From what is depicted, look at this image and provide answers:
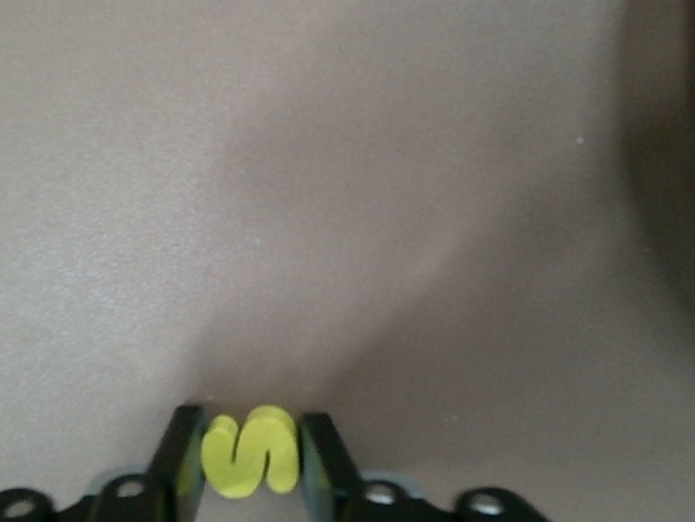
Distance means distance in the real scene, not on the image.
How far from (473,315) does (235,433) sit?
0.07 m

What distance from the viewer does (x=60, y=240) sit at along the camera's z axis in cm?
15.3

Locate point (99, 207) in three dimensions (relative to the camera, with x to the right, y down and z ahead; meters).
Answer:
(-0.064, -0.014, 0.152)

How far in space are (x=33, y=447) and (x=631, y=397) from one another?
0.16m

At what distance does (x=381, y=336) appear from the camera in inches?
6.12

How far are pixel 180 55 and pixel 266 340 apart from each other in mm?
75

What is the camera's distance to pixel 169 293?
154 millimetres

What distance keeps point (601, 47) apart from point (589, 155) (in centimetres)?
2.6

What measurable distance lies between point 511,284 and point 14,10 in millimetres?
144

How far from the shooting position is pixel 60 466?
0.16 m

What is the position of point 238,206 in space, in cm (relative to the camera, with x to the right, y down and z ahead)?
(-2.8, -1.4, 15.1)

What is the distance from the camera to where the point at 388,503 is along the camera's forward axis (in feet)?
0.39

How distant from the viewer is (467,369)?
0.16m

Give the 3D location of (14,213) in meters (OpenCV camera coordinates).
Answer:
(-0.087, -0.012, 0.152)

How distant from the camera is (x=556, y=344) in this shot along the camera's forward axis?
6.10 inches

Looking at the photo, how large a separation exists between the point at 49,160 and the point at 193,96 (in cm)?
4.2

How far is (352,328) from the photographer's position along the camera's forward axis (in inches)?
6.11

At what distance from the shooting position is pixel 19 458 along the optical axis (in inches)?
6.31
